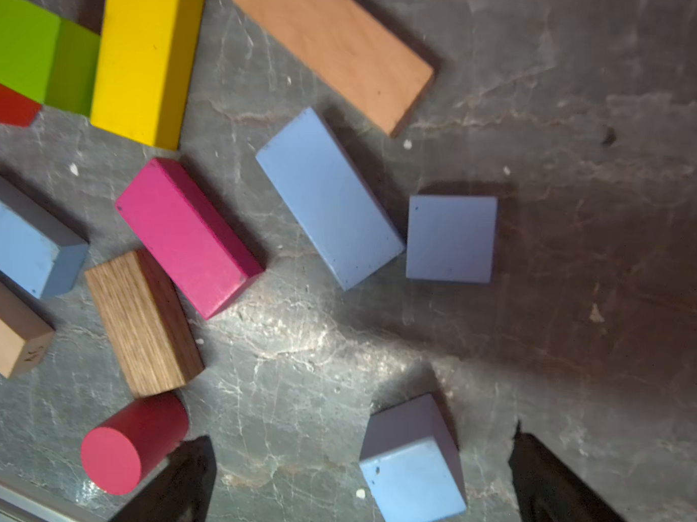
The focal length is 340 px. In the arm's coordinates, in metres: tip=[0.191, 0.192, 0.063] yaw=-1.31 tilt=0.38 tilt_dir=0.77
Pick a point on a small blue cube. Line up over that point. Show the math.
Small blue cube: pixel (414, 472)
Where the gripper would land: (385, 373)
Offset right in the image ≈ 0.014 m
Offset up in the image ≈ -0.020 m
Image right, in the arm's axes = (cos(yaw), sin(yaw)) = (cos(-1.31), sin(-1.31)) = (0.258, -0.966)
Image up, in the arm's axes = (-sin(yaw), cos(yaw)) = (0.966, 0.258)
Move = offset right · image right + offset up · image up = 0.014 · (0.258, -0.966) + (-0.020) · (0.966, 0.258) = (-0.016, -0.019) m
Target = tip + move = (0.191, 0.192) + (-0.016, -0.019) = (0.175, 0.173) m
Length of the move = √((-0.016)² + (-0.019)²) = 0.025 m
Already lined up (within 0.02 m)? 0.025 ≥ 0.02, so no
